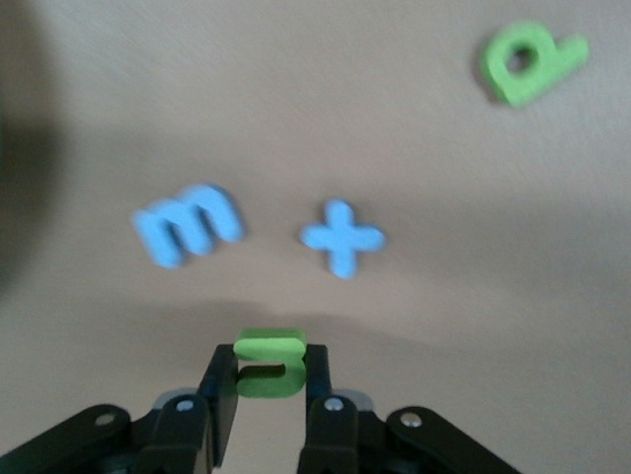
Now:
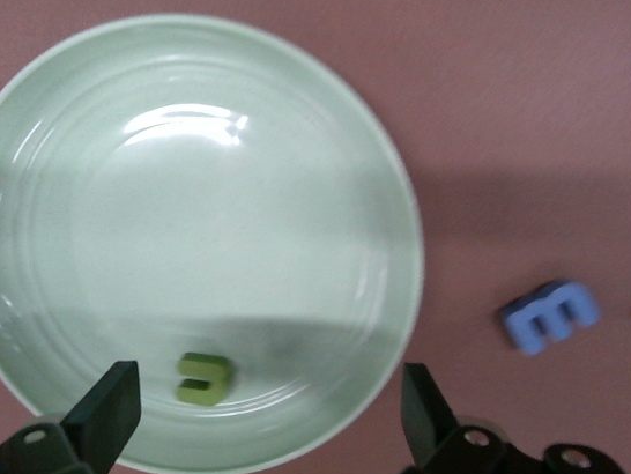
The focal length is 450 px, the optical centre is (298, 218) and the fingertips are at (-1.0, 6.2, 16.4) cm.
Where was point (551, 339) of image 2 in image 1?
[186, 249]
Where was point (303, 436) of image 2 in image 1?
out of view
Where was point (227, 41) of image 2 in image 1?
out of view
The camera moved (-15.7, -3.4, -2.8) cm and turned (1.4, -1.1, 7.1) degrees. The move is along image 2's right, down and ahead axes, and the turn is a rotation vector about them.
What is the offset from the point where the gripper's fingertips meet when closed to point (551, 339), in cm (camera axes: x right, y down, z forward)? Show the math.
In image 1: (186, 249)
Lens distortion: small
With the camera's turn undone = (186, 249) rotated by (-1.4, 1.1, -7.1) degrees = (200, 273)
Shift in x = 200 - 551 = -351 px
Pixels from centre = 200 - 298 = -98 px
Depth = (focal length * move right - pixels from centre * move ahead) / shift = (450 * (-15.7) - (-98) * (-2.8)) / (-351) = (-7065 - 274.4) / (-351) = -7339.4 / (-351) = 20.9 cm
Right of the camera ~ 11.9 cm
Down from the camera ~ 5.7 cm
From the fingertips = (right, down, depth) - fingertips = (11.9, 5.7, 20.9) - (-1.0, 6.2, 16.4) = (12.9, -0.5, 4.5) cm
Between the fingers? no
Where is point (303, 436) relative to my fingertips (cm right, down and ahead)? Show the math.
In image 1: out of view, so can't triangulate
Depth by eye ~ 20.1 cm
Right of the camera = (x - centre x) * depth / focal length = (303 - 298) * 20.1 / 450 = 0.2 cm
Down from the camera = (y - centre y) * depth / focal length = (436 - 218) * 20.1 / 450 = 9.7 cm
From the fingertips = (right, down, depth) - fingertips = (0.2, 9.7, 20.1) - (-1.0, 6.2, 16.4) = (1.2, 3.5, 3.7) cm
Between the fingers? no
